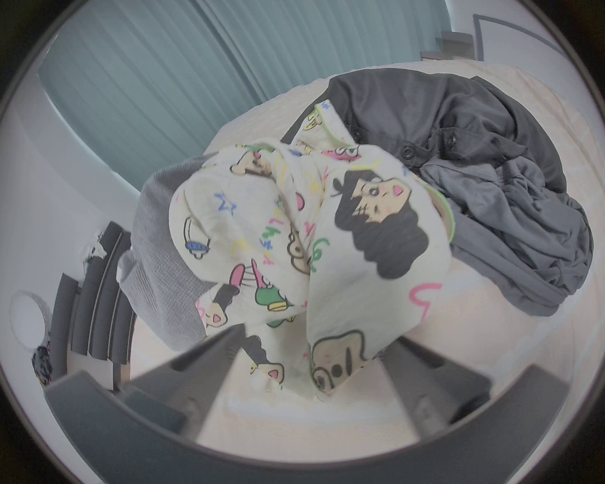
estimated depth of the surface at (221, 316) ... 0.116 m
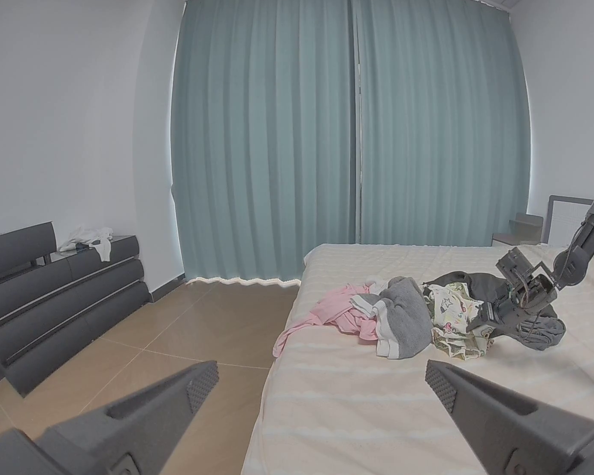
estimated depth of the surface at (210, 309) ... 1.525 m
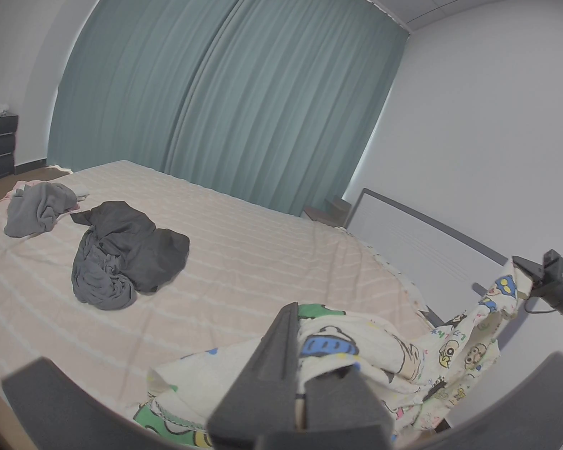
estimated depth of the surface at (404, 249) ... 1.024 m
